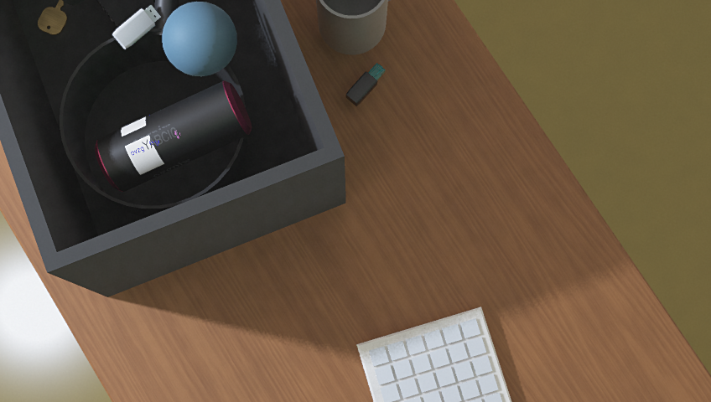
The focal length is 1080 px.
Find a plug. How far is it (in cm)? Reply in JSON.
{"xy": [136, 27], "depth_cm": 98.8}
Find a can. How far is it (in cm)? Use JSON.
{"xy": [173, 136], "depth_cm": 94.5}
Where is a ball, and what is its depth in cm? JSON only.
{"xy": [199, 38], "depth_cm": 93.5}
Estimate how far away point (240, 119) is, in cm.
94.6
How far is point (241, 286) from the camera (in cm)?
109.2
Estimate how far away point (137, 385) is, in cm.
107.4
